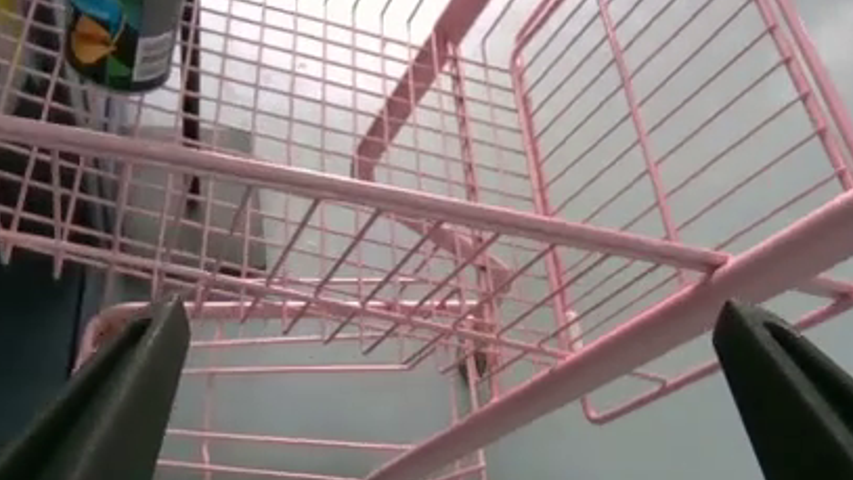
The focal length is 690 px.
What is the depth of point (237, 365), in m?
0.97
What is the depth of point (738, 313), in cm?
11.4
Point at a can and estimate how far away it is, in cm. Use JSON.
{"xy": [130, 1], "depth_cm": 38.7}
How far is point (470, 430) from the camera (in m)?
0.45
